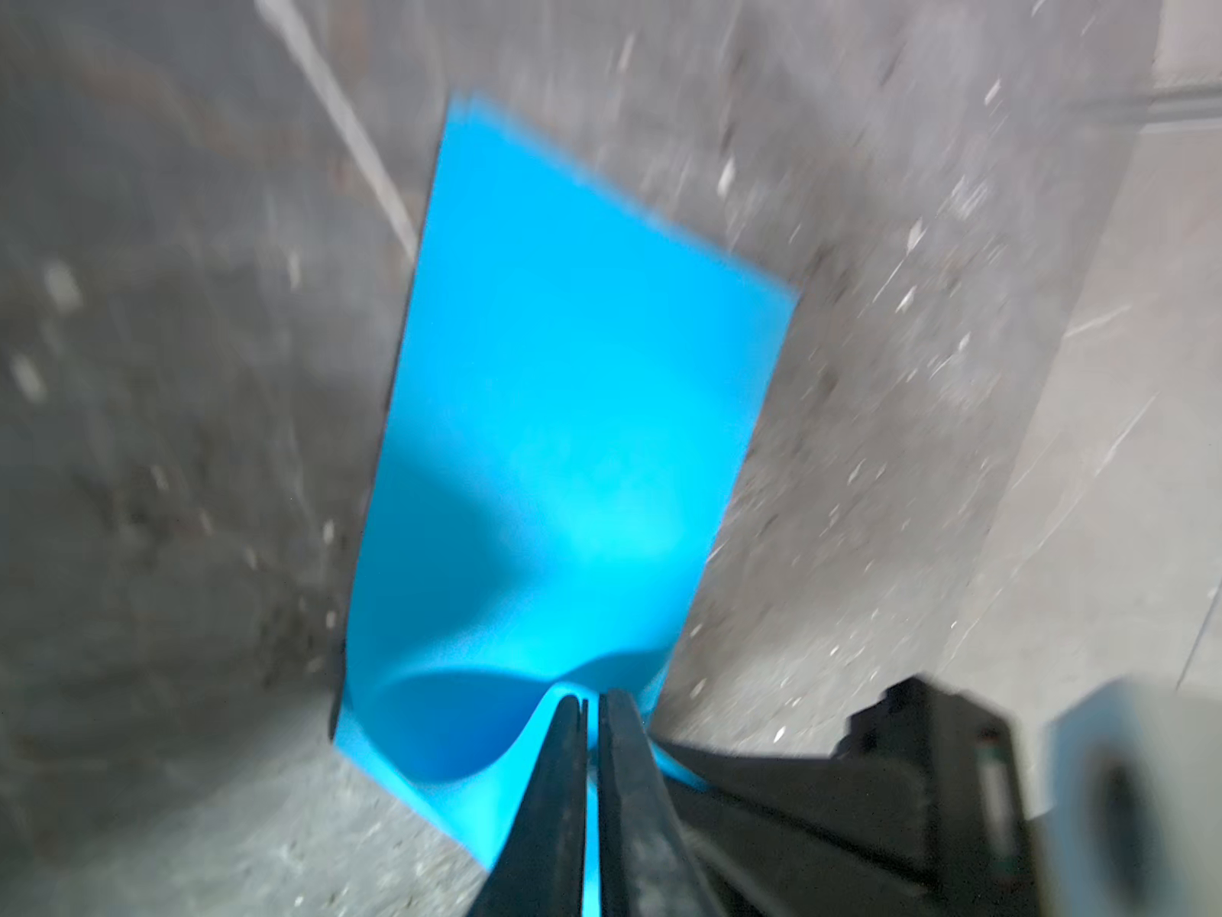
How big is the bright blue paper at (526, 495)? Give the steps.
Actual size: about 12.5 cm
Edge pixels: (422, 813), (624, 201)
Size in pixels = sqrt((624 - 422)^2 + (813 - 201)^2) = 644 px
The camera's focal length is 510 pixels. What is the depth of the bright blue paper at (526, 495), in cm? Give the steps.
Depth = focal length * actual size / size in pixels = 510 * 12.5 / 644 = 9.9 cm
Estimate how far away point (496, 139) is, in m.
0.080
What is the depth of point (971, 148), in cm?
21.7
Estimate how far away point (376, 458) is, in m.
0.081
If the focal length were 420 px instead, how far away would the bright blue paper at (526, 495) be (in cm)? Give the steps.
Depth = focal length * actual size / size in pixels = 420 * 12.5 / 644 = 8.2 cm
